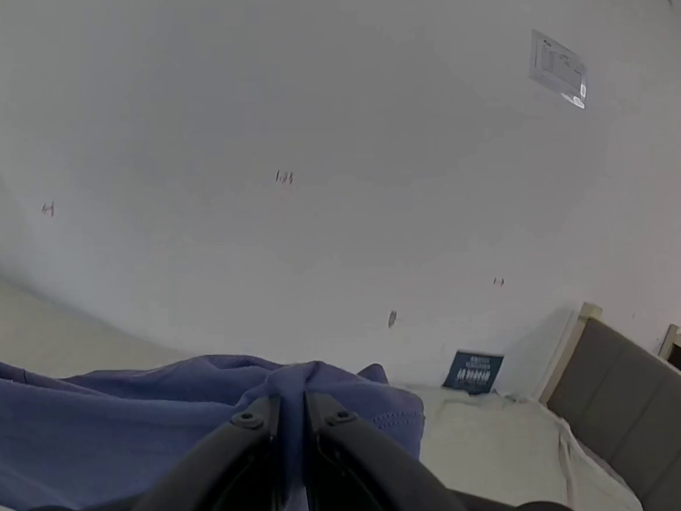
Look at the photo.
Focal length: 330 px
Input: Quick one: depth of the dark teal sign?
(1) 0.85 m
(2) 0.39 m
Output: 1
